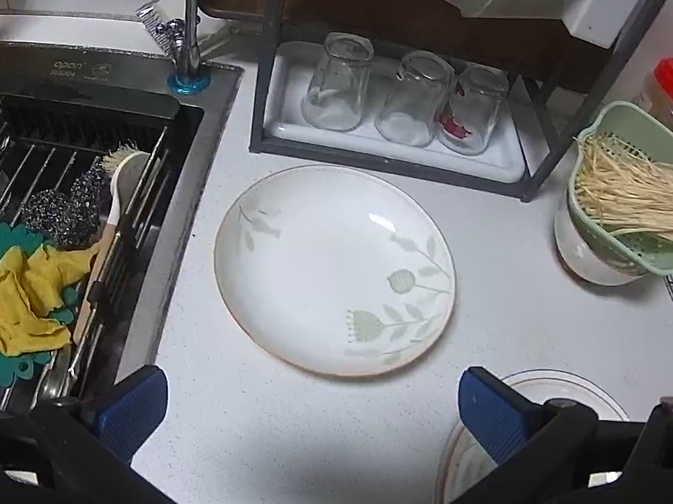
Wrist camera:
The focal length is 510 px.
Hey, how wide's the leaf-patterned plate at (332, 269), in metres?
Around 0.185 metres, I'd say.
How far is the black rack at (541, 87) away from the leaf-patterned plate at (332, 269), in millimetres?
That's roughly 291 millimetres.
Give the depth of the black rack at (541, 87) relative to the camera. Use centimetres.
About 46.0 centimetres from the camera.
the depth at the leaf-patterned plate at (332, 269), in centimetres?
40.8 centimetres or so.
